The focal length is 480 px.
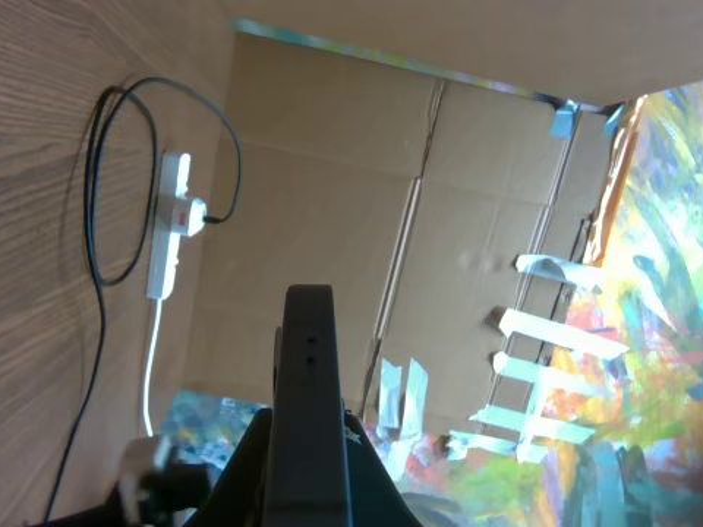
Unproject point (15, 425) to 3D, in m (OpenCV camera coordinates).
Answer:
(-0.260, 0.125, 0.345)

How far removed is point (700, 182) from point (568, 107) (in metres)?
0.35

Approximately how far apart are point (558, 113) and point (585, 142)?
3.48 inches

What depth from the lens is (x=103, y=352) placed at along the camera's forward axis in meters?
0.51

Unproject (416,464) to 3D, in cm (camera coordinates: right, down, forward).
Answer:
(16.3, 51.1, 121.9)

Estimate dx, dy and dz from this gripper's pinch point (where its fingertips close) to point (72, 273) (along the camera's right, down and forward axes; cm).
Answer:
(-23.5, -2.6, 30.2)

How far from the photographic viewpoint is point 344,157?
102.7cm

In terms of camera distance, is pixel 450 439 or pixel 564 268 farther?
pixel 450 439

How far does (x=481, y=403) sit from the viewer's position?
1.19 meters

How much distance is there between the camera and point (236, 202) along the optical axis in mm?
1025

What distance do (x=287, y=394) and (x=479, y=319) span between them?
1107 millimetres

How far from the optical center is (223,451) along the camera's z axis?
115.6 centimetres

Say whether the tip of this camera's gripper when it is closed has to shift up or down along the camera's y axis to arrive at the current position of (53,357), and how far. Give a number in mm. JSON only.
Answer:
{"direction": "down", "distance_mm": 48}

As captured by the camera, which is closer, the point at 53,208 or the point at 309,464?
the point at 309,464

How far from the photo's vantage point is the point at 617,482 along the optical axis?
1.28 metres

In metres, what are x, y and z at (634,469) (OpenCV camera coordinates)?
(0.726, 0.530, 1.272)

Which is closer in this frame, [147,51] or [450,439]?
[147,51]

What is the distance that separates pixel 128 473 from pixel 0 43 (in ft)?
0.85

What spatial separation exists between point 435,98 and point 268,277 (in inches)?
20.74

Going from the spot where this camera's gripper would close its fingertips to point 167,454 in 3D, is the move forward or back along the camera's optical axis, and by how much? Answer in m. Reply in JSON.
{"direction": "forward", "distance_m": 0.186}

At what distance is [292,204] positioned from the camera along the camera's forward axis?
103.7cm

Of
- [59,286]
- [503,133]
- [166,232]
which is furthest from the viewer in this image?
[503,133]

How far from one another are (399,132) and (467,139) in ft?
0.49

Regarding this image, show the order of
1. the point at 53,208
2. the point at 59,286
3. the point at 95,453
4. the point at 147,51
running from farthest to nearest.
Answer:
the point at 95,453 → the point at 147,51 → the point at 59,286 → the point at 53,208

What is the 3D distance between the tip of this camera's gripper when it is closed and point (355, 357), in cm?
105.5

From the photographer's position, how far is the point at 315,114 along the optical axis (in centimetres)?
100.1

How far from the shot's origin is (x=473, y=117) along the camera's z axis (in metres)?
1.03
